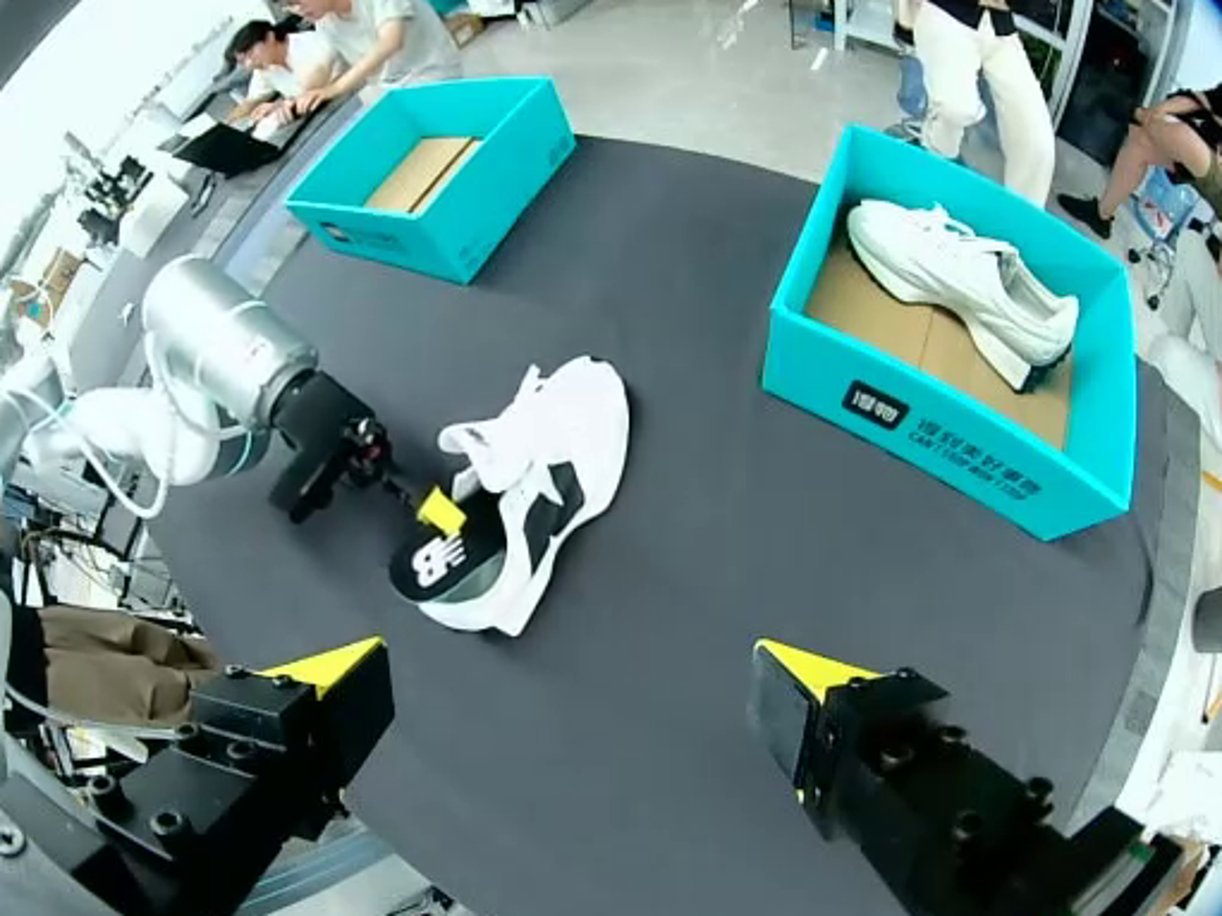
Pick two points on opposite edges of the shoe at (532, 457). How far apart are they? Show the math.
True span ≈ 28.2 cm
Endpoints: (426, 611), (600, 362)
Apparent span = √((600 − 426)² + (611 − 362)²) = 304 px
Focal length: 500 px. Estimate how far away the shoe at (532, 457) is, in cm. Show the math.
Distance from the camera = focal length × true span / apparent span = 500 × 28.2 / 304 = 46.4 cm
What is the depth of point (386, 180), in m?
0.782
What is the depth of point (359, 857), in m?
0.630
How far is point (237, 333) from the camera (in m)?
0.364
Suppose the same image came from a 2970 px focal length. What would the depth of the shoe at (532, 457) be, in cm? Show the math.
Distance from the camera = focal length × true span / apparent span = 2970 × 28.2 / 304 = 275.5 cm
